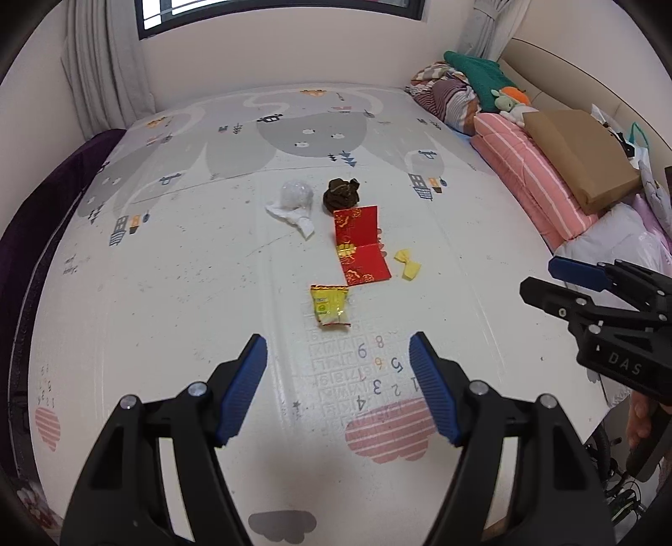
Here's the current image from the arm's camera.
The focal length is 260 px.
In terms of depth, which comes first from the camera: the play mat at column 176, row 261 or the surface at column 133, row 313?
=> The surface at column 133, row 313.
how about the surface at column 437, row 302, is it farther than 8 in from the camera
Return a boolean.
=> True
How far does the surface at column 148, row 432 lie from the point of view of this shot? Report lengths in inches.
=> 2.2 in.
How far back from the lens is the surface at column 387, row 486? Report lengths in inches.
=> 11.4 in.
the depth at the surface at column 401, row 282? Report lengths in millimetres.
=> 490 mm.
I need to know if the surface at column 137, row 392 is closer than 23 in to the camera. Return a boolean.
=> True
